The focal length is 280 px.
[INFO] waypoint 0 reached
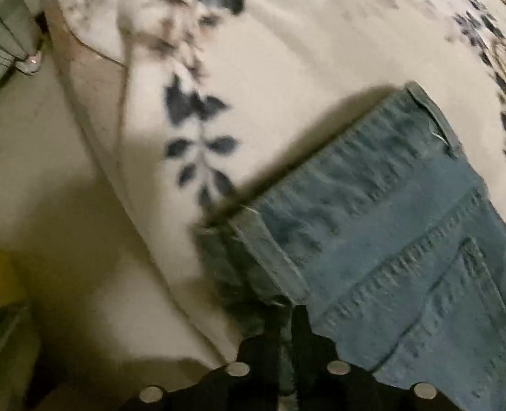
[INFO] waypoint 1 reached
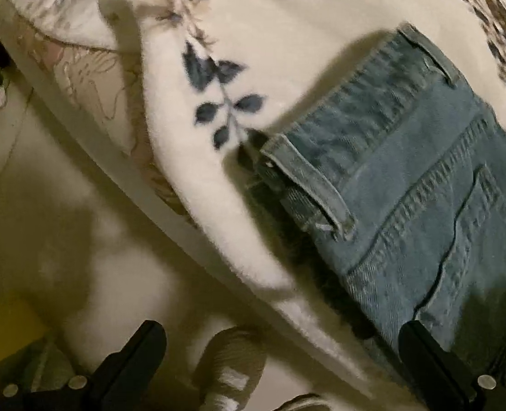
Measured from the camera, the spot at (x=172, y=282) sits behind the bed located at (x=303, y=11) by 60 cm.
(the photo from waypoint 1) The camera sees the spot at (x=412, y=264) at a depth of 15 cm.
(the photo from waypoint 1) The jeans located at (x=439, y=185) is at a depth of 17 cm.
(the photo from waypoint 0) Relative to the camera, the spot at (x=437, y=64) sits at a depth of 19 cm.
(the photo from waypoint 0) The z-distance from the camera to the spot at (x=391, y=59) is 19 cm.
